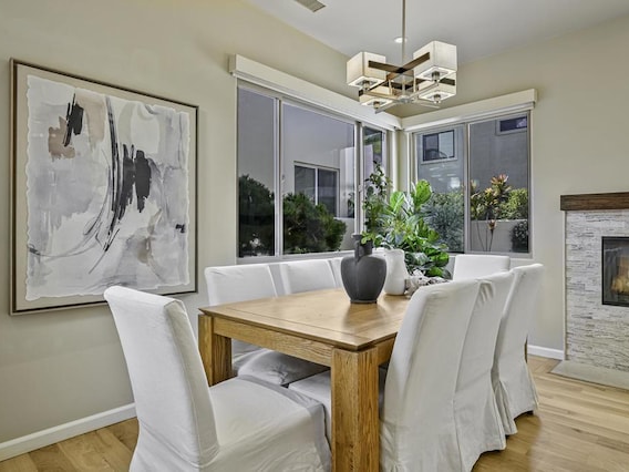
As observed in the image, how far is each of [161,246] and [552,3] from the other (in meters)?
3.62

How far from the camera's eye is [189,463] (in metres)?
1.38

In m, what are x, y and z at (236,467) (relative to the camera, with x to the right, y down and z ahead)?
(-0.27, 0.79, 1.42)

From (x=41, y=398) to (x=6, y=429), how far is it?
200 mm

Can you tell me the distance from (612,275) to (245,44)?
145 inches

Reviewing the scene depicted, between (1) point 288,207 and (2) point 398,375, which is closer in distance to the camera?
(2) point 398,375

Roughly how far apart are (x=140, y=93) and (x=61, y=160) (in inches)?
26.8

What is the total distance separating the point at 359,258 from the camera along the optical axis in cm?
238

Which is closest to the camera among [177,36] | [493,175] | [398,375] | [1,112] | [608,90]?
[398,375]

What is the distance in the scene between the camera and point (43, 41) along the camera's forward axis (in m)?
2.32

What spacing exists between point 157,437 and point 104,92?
2.03 meters

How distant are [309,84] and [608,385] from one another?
351cm

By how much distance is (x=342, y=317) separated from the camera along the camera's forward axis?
6.59 ft

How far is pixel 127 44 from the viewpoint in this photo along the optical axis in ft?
8.79

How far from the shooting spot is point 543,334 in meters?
4.02

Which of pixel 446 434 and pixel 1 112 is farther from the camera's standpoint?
pixel 1 112

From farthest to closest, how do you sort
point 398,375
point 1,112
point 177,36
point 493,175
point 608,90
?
point 493,175
point 608,90
point 177,36
point 1,112
point 398,375

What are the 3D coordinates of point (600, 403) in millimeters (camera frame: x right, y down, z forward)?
(1955, 1146, 2834)

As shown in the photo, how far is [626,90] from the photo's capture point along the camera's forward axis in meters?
3.57

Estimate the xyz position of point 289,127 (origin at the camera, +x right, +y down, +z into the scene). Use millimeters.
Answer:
(-238, -1031, 3965)

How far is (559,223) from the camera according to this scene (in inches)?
154

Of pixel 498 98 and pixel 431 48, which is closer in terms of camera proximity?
pixel 431 48

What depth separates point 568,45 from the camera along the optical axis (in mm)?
3885
